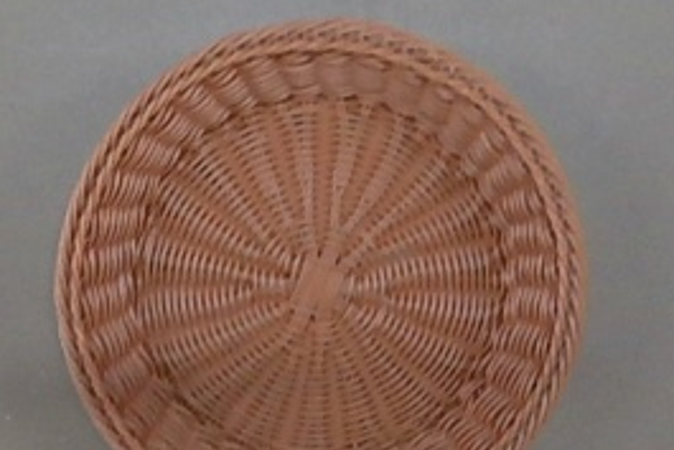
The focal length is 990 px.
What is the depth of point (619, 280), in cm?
60.0
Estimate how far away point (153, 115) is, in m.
0.529
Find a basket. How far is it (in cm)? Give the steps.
Pixel: (324, 263)
Edge pixels: (57, 282), (583, 282)
Size in the image = 583 − 57 = 526 px
True size ≈ 28.9 cm
Depth = focal length × true size ÷ size in the image = 990 × 28.9 ÷ 526 = 54.4 cm
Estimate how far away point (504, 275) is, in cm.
58.2
